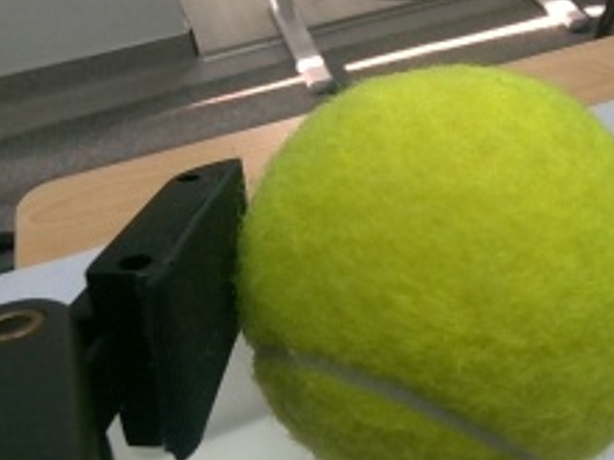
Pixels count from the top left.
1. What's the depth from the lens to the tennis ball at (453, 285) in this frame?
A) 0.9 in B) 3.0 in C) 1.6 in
B
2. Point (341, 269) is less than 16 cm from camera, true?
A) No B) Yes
B
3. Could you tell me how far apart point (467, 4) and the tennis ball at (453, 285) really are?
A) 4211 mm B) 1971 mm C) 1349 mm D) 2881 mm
B
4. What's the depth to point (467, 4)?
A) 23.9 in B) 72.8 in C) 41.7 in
B
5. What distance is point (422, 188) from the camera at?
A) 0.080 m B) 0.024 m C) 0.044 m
A
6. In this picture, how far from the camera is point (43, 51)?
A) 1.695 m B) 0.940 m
A
